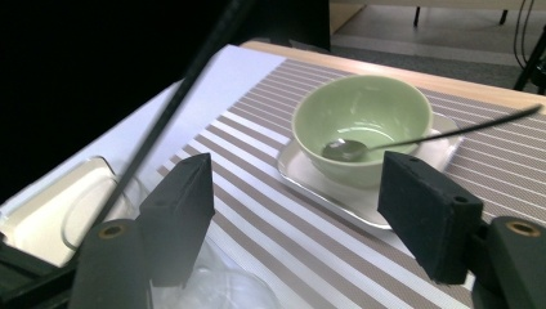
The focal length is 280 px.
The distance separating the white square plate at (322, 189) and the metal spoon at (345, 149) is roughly 4.7 centimetres.
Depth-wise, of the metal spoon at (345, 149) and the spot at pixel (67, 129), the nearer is the metal spoon at (345, 149).
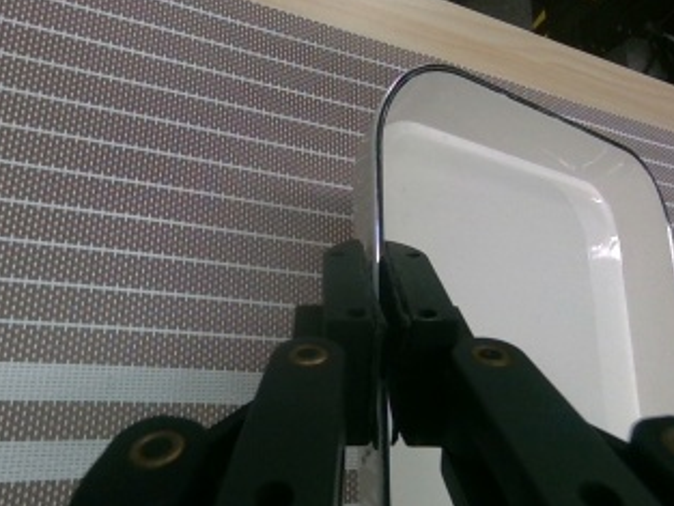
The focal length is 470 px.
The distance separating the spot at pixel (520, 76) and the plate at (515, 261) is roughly 13.4 centimetres.
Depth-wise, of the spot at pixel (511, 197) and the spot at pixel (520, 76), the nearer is the spot at pixel (511, 197).
